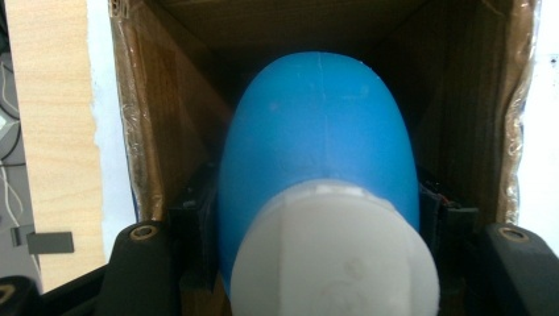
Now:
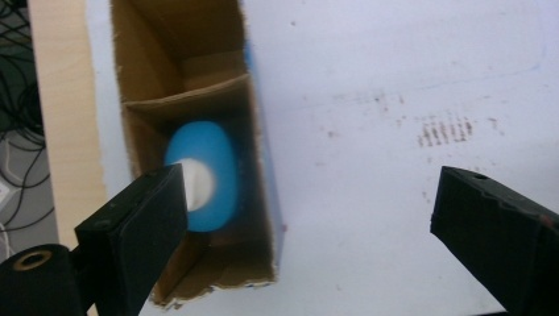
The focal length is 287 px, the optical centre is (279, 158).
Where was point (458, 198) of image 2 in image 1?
on the gripper
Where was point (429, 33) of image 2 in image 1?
out of view
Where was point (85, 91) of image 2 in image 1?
out of view
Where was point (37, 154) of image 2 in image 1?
hidden
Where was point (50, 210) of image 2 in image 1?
hidden
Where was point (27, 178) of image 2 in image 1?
hidden
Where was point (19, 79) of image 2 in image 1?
out of view
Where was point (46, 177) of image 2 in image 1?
hidden
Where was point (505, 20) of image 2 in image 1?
out of view
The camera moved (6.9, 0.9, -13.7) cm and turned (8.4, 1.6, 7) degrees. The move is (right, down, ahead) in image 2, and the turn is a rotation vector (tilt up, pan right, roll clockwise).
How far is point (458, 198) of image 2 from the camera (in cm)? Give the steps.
In image 1: it moves with the camera, so can't triangulate
Depth by eye ~ 8.3 cm
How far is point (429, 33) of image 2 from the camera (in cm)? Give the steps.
In image 1: out of view, so can't triangulate
Depth by eye ~ 37.5 cm
